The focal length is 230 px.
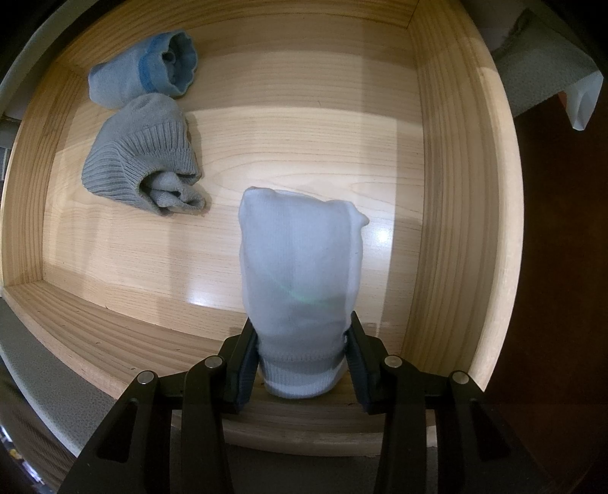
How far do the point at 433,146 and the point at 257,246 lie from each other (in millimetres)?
153

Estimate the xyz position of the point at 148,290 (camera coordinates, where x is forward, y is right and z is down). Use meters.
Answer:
(0.186, -0.142, 0.031)

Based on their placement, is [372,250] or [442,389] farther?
[372,250]

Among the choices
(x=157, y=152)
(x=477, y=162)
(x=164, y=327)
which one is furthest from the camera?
(x=164, y=327)

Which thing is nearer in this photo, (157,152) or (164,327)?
(157,152)

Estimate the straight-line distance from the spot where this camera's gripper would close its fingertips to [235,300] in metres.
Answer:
0.073

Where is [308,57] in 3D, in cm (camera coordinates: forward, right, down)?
(15.7, 0.9, -18.5)

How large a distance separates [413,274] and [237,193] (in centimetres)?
15.3

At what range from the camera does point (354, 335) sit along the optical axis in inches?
3.82

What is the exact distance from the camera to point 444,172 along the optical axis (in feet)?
0.422

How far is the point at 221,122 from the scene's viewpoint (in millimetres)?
168

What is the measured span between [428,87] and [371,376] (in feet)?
0.693

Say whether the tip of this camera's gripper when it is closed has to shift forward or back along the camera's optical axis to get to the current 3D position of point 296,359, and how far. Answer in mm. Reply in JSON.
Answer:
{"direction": "back", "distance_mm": 32}

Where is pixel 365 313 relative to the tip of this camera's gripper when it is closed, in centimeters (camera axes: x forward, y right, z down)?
(4.5, 5.1, 0.8)

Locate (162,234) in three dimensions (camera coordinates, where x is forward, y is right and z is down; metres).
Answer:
(0.180, -0.120, -0.020)

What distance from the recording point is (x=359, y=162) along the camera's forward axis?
0.165 m

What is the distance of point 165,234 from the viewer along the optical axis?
180 millimetres

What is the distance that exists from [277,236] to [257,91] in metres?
0.160

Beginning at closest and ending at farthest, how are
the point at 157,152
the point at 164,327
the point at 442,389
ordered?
the point at 442,389 → the point at 157,152 → the point at 164,327

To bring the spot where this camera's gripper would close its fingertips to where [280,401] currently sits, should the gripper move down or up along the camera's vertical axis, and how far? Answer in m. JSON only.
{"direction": "down", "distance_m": 0.041}

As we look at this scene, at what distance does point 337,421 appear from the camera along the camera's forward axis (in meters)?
0.094

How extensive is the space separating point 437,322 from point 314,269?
0.096m

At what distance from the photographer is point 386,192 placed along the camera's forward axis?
0.166 metres

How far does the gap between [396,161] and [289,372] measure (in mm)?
166

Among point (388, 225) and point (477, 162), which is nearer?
point (477, 162)

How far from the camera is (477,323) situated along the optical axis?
0.083 meters

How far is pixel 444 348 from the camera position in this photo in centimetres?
10.9
